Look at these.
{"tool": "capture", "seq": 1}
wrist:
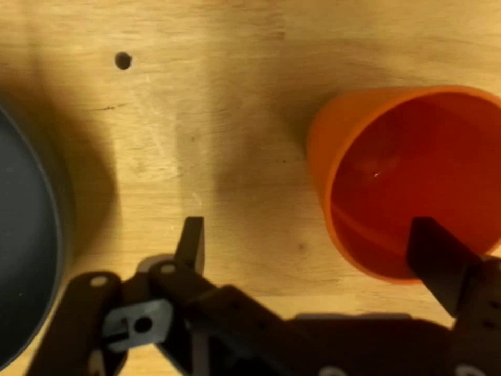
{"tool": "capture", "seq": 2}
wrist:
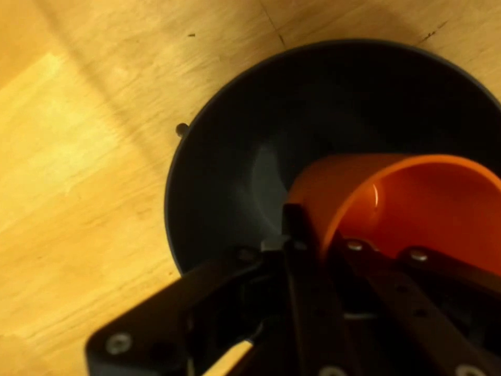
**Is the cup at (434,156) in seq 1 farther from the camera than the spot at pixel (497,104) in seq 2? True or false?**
True

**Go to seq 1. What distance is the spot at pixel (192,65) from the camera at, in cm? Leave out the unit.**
21.5

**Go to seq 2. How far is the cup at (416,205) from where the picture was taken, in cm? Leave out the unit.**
19.9

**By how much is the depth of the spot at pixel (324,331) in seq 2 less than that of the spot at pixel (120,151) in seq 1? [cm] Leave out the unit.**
14.5

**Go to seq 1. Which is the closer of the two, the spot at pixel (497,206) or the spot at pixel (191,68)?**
spot at pixel (497,206)

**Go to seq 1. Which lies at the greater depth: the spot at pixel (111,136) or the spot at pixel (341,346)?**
spot at pixel (111,136)

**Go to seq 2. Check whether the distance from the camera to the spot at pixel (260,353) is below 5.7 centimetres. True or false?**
False

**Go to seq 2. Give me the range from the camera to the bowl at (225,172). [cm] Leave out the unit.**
22.9

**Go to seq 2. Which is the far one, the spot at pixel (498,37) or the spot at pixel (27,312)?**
spot at pixel (27,312)

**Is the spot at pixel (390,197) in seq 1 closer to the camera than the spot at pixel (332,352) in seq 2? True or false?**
False

